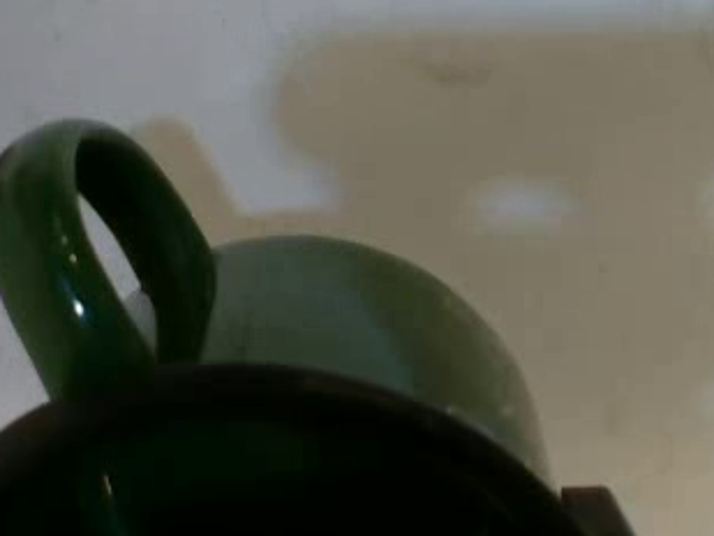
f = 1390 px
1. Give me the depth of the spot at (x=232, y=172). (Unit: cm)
28.5 centimetres
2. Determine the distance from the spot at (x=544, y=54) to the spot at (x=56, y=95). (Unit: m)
0.098 metres
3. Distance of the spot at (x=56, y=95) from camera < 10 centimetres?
no
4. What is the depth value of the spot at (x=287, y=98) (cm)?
28.0 centimetres
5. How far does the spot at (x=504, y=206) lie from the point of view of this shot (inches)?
11.0 inches
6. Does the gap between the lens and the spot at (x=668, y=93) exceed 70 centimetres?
no
